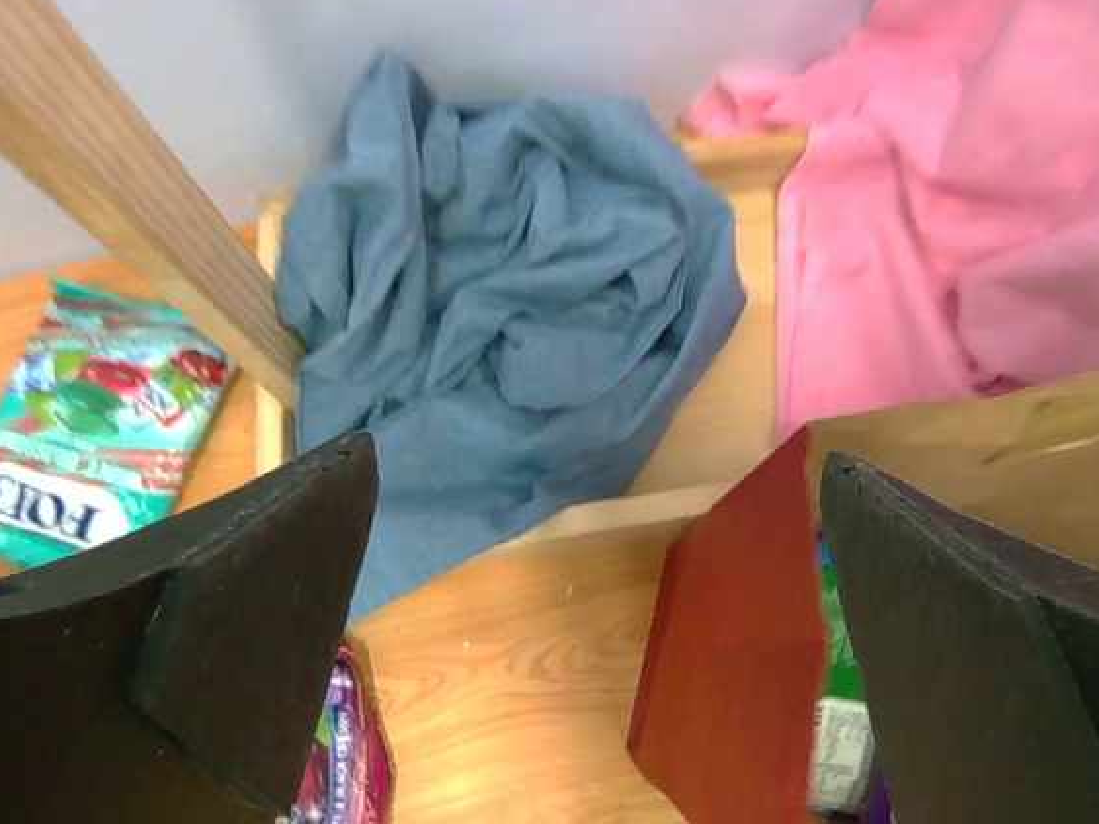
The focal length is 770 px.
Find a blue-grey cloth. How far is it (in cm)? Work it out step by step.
Location: (506, 286)
Endpoints: (307, 356), (730, 219)
Size in the image = sqrt((730 - 307)**2 + (356 - 219)**2) = 445 px
Actual size ~ 23.3 cm
Distance from the camera = focal length * actual size / size in the image = 770 * 23.3 / 445 = 40.3 cm
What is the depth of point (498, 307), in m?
0.411
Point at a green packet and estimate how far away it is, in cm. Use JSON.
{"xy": [82, 452], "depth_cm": 43.2}
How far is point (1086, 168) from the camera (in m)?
0.411
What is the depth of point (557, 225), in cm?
40.0
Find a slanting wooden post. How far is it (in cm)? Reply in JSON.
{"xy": [43, 100], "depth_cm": 20.8}
